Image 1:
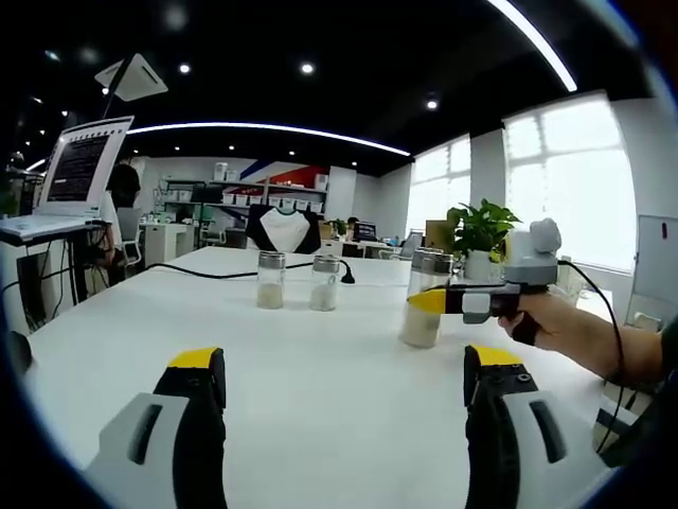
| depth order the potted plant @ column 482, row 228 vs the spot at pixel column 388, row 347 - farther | potted plant @ column 482, row 228 |
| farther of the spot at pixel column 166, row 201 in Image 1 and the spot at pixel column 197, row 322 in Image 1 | spot at pixel column 166, row 201 in Image 1 |
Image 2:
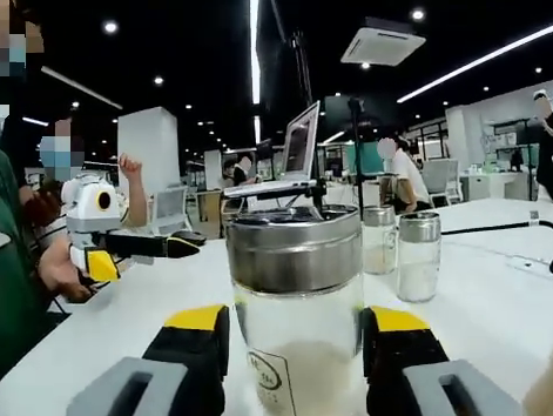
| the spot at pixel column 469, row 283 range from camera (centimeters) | 21.2 |
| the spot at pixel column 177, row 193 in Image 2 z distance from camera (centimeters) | 241.9 |
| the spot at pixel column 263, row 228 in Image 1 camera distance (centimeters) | 121.1 |
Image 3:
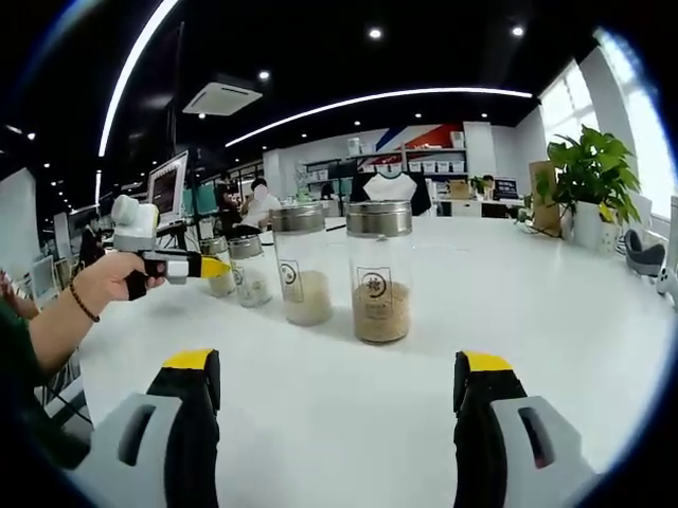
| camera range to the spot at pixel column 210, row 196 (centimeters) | 164.5 |
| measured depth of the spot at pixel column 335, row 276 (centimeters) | 35.9 |
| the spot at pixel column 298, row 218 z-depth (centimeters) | 19.9 |
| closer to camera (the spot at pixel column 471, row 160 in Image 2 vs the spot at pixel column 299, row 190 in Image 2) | spot at pixel column 299, row 190 in Image 2 |
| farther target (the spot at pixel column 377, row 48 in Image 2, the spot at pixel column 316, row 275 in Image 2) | spot at pixel column 377, row 48 in Image 2 |
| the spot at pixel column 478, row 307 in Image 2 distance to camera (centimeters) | 16.4 |
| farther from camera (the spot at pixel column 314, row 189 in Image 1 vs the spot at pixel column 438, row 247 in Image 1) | spot at pixel column 314, row 189 in Image 1 |
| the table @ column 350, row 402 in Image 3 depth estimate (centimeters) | 12.4 |
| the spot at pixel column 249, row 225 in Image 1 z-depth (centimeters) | 116.3 |
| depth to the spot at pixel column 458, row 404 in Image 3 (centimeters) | 7.1 |
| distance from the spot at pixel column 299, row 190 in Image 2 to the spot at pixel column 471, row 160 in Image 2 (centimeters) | 579.8 |
